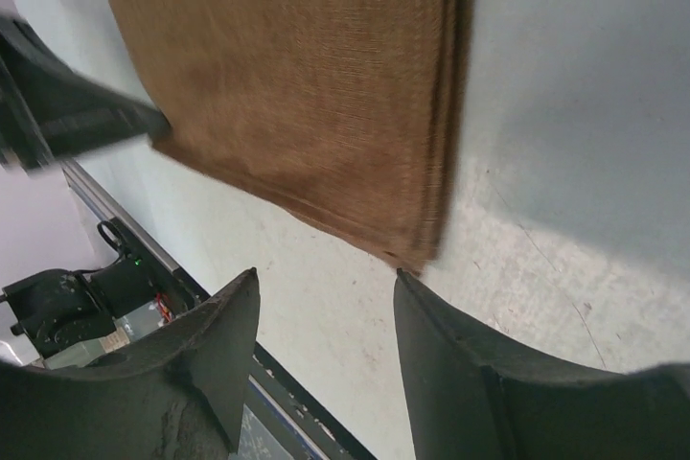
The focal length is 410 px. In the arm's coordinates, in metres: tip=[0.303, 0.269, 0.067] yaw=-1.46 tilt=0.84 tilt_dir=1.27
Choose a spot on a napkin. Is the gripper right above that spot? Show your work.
Napkin: pixel (313, 105)
Spot straight below the gripper: (409, 223)
Gap right in the picture ≈ -0.058 m
Gap up in the picture ≈ 0.039 m
Picture right, in the arm's axes = (cos(yaw), sin(yaw)) = (cos(-1.46), sin(-1.46)) = (0.111, -0.994)
Picture up, in the arm's axes = (-sin(yaw), cos(yaw)) = (0.994, 0.111)
Move = gap right * picture right + gap up * picture up = -0.058 * (0.111, -0.994) + 0.039 * (0.994, 0.111) = (0.032, 0.062) m
Target = tip + move = (0.303, 0.269) + (0.032, 0.062) = (0.335, 0.331) m
Distance to move = sqrt(0.032^2 + 0.062^2) = 0.070 m
Lined up (within 0.02 m)? 0.070 >= 0.02, so no
